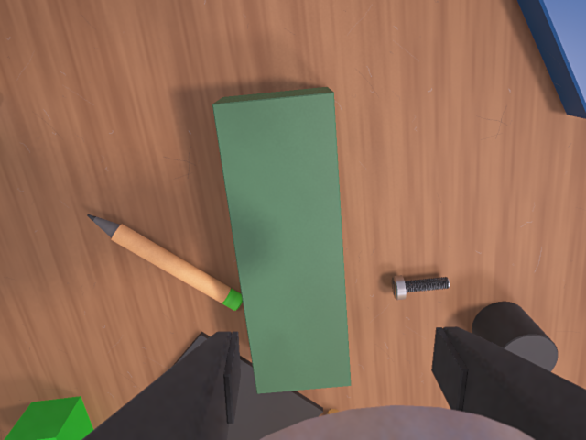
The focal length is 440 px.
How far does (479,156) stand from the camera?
0.839ft

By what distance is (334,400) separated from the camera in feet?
1.043

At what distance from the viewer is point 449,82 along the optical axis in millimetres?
241

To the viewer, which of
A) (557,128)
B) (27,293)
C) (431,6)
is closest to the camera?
(431,6)

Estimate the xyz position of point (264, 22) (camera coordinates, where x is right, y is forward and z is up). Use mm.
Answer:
(-15, 229, 103)

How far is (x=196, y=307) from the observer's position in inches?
11.39

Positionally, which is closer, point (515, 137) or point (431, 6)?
point (431, 6)

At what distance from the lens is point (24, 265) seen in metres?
0.277

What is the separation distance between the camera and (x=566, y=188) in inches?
10.36

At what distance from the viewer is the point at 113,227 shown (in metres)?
0.259

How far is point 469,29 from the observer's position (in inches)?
9.12

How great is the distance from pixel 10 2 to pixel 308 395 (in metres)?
0.299

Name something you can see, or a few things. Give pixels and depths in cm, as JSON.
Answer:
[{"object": "cylinder", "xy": [515, 333], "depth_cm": 25.9}, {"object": "marker", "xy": [169, 262], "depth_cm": 26.6}, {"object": "bolt", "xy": [417, 285], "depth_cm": 27.3}, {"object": "block", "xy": [287, 235], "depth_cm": 23.1}, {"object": "cube", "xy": [53, 421], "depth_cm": 29.4}]

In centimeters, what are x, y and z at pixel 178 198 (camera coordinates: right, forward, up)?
(-6.9, 26.3, 1.3)

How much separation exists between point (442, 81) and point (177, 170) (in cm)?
15.8

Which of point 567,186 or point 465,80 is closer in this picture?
point 465,80

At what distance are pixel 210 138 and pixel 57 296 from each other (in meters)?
0.147

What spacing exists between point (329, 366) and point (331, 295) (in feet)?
0.157
